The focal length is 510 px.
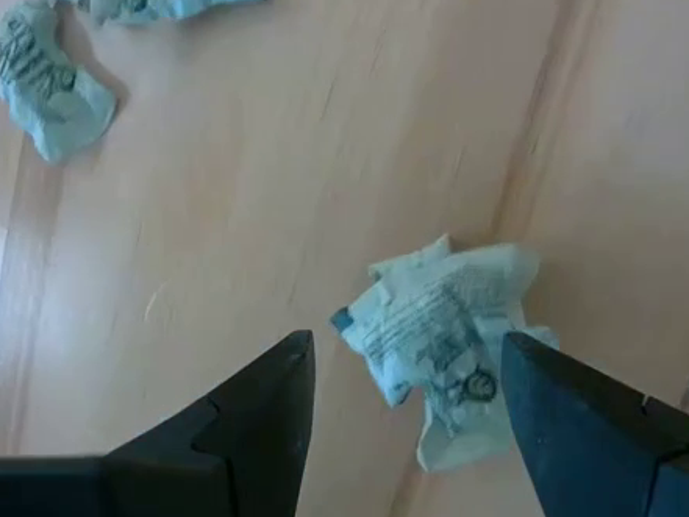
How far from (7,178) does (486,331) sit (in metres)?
0.167

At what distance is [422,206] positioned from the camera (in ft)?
0.433

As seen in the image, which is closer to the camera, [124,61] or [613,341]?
[613,341]

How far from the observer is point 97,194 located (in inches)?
6.49

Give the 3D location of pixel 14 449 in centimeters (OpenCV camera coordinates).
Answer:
(-11.7, 6.8, 18.2)

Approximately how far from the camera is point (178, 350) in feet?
0.518

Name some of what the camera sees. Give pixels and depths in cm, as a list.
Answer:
- crumpled sachet (442, 342): 12.0 cm

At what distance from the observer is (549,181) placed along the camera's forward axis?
122 mm

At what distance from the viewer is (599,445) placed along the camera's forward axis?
0.068m

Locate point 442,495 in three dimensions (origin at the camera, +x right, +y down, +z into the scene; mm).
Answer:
(26, 64, 133)

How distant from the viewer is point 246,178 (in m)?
0.148

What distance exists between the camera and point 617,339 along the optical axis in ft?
0.388

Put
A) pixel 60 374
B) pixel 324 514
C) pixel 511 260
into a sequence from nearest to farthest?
pixel 511 260 < pixel 324 514 < pixel 60 374

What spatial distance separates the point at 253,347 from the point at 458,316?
0.207 feet

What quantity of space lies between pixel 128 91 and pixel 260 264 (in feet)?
0.228

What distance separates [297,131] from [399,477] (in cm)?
9.9

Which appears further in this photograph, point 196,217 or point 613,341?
point 196,217

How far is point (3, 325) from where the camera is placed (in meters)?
0.180
